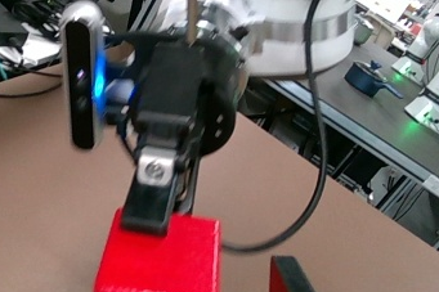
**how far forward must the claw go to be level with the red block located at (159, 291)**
10.2 cm

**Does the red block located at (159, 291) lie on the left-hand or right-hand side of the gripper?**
right

